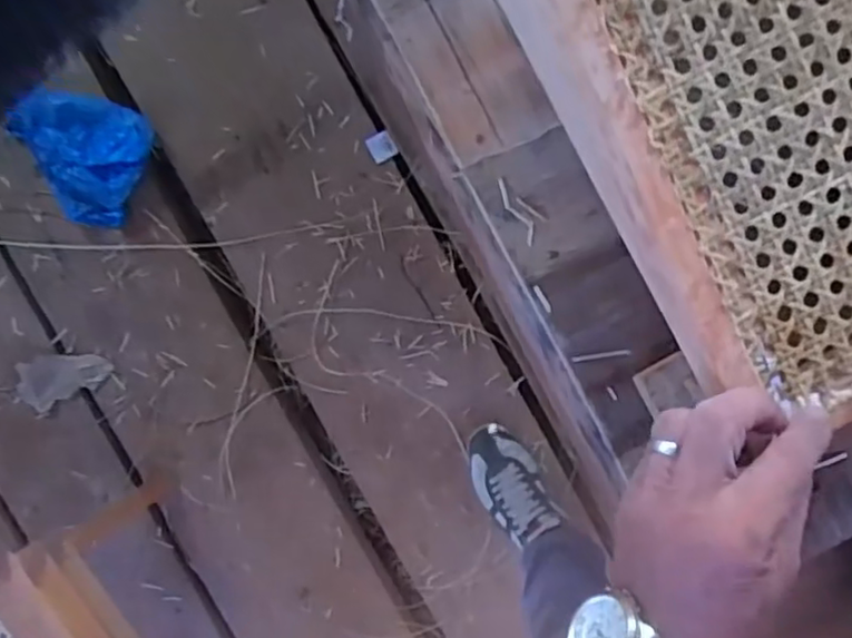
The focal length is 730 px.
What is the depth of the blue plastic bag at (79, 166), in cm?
116.1
